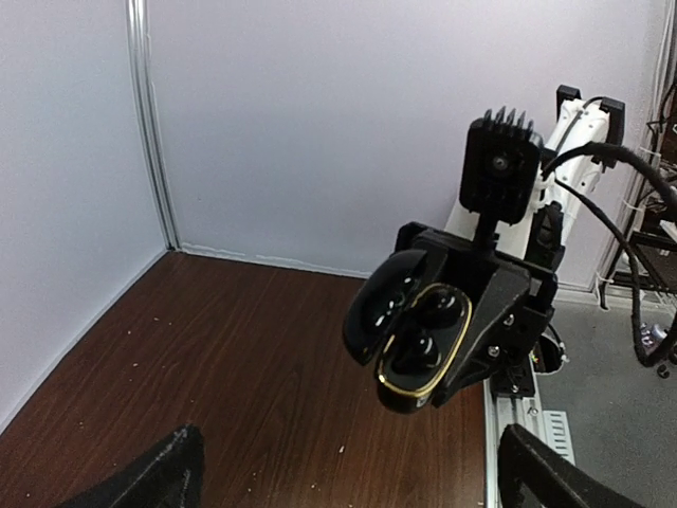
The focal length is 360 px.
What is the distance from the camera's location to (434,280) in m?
0.17

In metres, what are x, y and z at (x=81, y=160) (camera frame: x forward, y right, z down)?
(0.525, -0.503, -0.198)

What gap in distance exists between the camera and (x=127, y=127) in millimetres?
624

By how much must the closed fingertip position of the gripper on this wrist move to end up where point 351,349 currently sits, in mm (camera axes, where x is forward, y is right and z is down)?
(22, 0, -25)

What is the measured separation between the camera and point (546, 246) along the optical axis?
27.8cm

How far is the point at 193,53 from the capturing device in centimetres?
58.1

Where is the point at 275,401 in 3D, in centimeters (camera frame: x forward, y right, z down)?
(46.1, -9.9, 18.9)

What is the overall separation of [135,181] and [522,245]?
0.78 m

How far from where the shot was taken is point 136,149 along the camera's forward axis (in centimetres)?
66.8

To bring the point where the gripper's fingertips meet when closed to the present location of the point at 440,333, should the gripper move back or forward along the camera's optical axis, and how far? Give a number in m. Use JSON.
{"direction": "forward", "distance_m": 0.029}

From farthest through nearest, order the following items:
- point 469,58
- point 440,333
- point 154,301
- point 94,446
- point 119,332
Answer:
point 154,301
point 119,332
point 469,58
point 94,446
point 440,333

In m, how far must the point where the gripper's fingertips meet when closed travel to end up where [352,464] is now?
0.35

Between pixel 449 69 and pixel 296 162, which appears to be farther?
pixel 296 162

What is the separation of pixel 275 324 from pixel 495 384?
367 millimetres

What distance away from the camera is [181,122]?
0.67 meters

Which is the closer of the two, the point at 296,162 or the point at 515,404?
the point at 515,404

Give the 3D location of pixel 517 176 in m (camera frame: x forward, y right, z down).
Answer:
(0.146, 0.077, -0.040)

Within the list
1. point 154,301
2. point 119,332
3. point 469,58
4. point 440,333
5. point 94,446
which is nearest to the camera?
point 440,333

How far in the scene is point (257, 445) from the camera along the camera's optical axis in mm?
404

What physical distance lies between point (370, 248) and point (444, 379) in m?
0.61

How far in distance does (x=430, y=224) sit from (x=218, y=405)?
1.628ft

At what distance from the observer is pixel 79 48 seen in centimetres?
44.4

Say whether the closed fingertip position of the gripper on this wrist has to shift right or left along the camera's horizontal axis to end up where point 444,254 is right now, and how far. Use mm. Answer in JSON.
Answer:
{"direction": "right", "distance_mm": 50}

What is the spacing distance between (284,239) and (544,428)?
62.0 centimetres

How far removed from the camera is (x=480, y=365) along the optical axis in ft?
0.58

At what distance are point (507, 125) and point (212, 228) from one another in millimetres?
771

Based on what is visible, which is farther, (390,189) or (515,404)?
(390,189)
